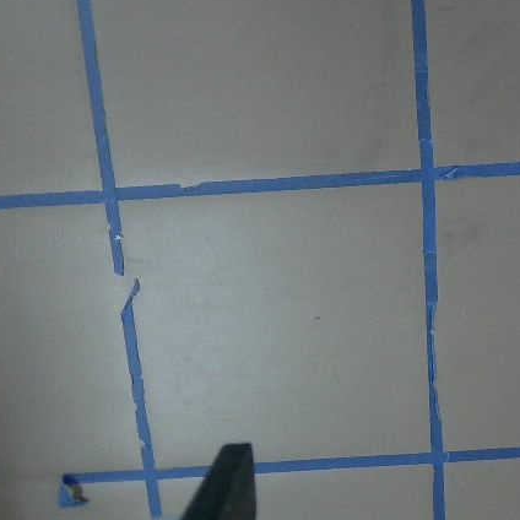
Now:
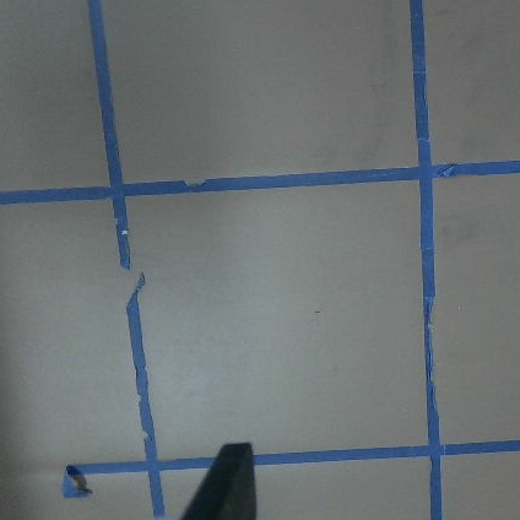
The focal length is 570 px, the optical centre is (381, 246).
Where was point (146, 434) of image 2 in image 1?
[142, 443]
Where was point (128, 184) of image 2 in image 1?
[120, 188]
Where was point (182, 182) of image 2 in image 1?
[176, 185]
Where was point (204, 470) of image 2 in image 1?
[202, 477]
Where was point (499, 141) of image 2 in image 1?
[504, 142]
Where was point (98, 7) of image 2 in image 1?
[88, 5]
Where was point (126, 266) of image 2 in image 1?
[120, 272]
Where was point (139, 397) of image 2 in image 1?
[135, 405]
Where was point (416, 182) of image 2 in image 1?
[418, 184]
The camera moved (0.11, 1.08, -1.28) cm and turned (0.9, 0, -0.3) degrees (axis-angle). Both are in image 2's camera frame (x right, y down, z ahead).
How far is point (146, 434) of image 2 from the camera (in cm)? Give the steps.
Same point in image 1: (142, 443)
Lens distortion: small
With the camera's turn undone = (142, 443) rotated by (-0.9, 0, 0.3) degrees = (140, 452)
Parallax in y = 452 - 434 = 18 px
Pixels from centre = 452 - 246 = 206 px
Depth = (focal length * move down - pixels from centre * move ahead) / parallax = (570 * 1.08 - 206 * (-1.28)) / 18 = (615.6 - (-263.68)) / 18 = 879.28 / 18 = 48.8 cm
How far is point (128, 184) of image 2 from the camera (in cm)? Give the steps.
Same point in image 1: (120, 188)
Lens distortion: small
With the camera's turn undone = (120, 188) rotated by (-0.9, 0, 0.3) degrees = (121, 196)
Parallax in y = 196 - 184 = 12 px
Pixels from centre = 196 - 246 = -50 px
Depth = (focal length * move down - pixels from centre * move ahead) / parallax = (570 * 1.08 - (-50) * (-1.28)) / 12 = (615.6 - 64) / 12 = 551.6 / 12 = 46.0 cm
